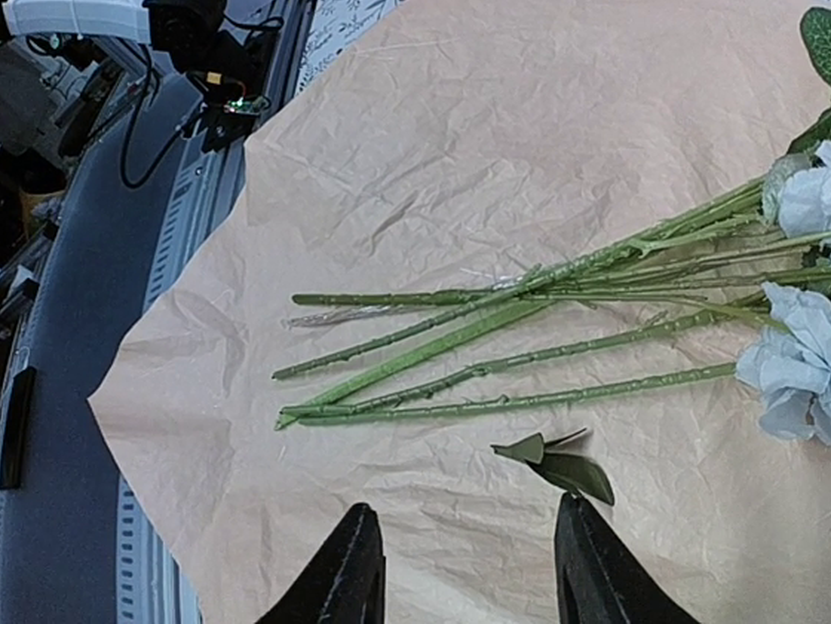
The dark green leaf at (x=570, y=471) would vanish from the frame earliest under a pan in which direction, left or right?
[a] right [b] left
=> [b] left
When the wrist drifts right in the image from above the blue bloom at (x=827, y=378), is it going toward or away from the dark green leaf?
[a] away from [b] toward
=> [a] away from
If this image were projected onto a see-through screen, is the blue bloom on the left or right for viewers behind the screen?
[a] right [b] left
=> [b] left
